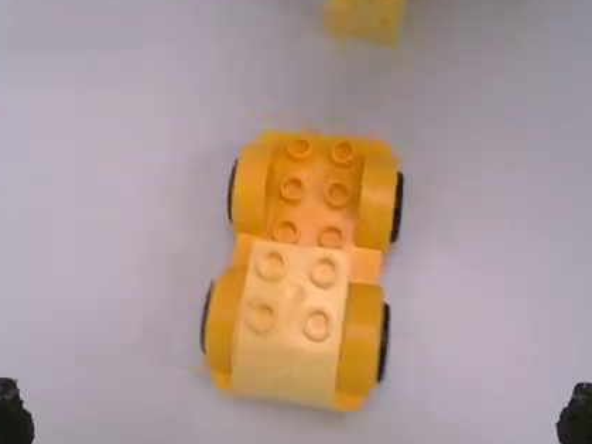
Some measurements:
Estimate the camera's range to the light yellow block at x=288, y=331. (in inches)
6 inches.
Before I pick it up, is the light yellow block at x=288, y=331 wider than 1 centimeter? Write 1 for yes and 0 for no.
1
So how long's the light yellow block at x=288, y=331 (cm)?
5 centimeters.
